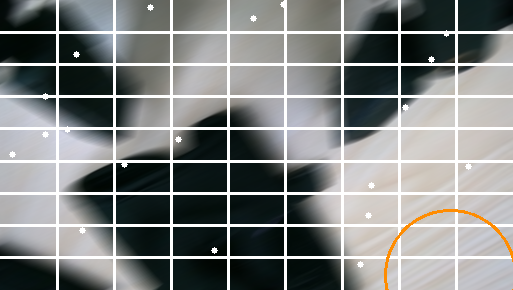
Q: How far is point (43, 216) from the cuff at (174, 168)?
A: 9.1 cm
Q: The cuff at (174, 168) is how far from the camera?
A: 10.1 cm
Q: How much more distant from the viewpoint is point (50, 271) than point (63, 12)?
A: 8.4 cm
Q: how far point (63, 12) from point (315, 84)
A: 8.3 cm
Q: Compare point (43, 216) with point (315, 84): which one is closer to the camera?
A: point (315, 84)
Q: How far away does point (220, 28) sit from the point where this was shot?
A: 9.6 cm
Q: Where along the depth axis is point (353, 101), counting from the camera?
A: 7.6 cm
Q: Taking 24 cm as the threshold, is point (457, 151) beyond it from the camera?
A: no
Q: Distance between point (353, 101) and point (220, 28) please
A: 5.5 cm
